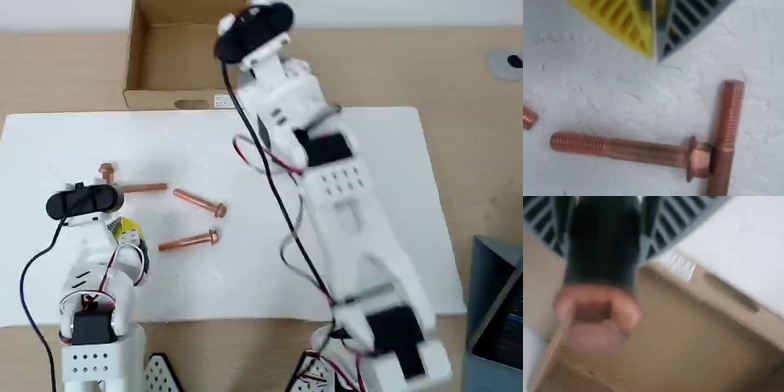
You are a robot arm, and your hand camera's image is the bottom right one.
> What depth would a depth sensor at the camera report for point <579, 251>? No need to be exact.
roughly 8 cm
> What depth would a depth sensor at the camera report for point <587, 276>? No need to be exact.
roughly 8 cm
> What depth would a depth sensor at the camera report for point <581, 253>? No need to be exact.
roughly 8 cm
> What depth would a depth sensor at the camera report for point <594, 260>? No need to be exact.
roughly 8 cm
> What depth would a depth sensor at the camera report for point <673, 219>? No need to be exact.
roughly 8 cm
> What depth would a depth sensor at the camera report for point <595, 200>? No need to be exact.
roughly 9 cm
